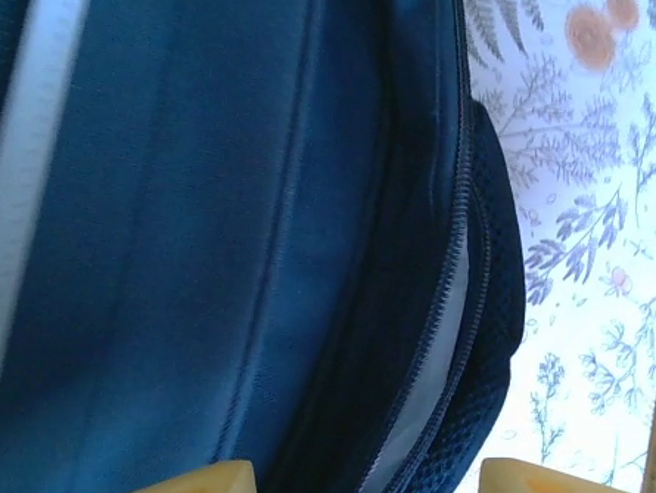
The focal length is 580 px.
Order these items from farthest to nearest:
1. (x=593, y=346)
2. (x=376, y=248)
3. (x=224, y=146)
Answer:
(x=593, y=346)
(x=376, y=248)
(x=224, y=146)

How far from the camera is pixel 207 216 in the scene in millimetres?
141

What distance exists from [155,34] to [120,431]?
0.09 metres

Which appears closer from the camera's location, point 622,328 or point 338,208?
point 338,208

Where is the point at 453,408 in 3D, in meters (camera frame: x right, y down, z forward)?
(0.039, 0.051, 0.176)

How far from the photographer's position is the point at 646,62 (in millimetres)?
348

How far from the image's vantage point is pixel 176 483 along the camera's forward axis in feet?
0.27

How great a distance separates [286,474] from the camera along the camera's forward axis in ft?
0.51

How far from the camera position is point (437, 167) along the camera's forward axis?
0.14 metres

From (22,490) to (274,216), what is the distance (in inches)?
3.22

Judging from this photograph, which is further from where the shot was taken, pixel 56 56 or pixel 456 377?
pixel 456 377

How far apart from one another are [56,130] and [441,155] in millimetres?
88

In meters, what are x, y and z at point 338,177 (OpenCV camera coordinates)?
(0.003, -0.019, 0.161)

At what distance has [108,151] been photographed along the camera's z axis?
0.13 metres

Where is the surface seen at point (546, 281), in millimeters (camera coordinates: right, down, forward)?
(111, 18, 286)

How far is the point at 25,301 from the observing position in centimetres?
12.0

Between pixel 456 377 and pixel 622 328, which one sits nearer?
pixel 456 377

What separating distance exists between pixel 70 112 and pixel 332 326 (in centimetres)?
8.4

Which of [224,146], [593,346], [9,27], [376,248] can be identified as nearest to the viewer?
[9,27]

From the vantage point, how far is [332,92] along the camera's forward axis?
158 millimetres

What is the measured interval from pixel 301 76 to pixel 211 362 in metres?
0.08

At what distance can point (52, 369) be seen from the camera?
12.3 cm

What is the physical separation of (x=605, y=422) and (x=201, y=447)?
0.763 ft
